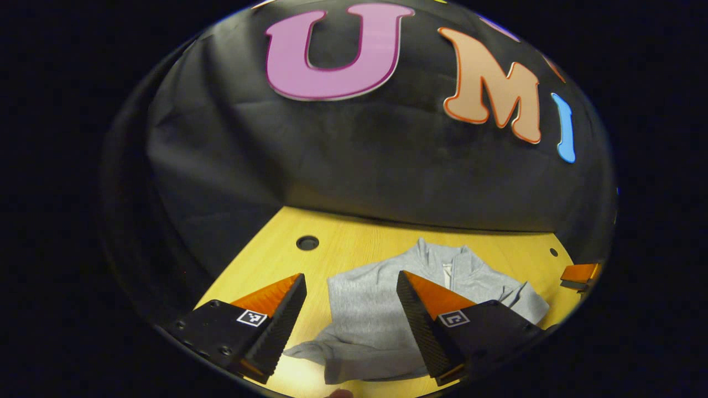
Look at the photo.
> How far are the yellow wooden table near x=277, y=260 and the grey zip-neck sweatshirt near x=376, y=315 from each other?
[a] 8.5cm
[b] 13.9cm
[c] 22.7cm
c
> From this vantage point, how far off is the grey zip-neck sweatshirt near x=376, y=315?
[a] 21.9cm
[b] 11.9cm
a
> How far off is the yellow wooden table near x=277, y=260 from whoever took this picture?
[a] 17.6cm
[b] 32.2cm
b
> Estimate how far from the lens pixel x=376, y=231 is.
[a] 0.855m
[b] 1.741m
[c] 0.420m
c
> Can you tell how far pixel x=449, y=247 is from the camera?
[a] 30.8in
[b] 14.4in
b
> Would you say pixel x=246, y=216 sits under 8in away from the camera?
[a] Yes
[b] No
b
